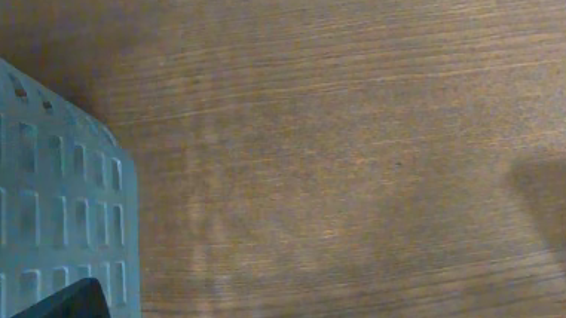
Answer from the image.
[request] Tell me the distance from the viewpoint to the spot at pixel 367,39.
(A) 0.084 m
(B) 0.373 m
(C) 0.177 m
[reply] B
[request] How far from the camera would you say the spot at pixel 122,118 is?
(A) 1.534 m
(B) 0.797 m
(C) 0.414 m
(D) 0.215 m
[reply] C
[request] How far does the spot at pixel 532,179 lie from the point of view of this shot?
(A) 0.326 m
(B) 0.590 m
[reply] A
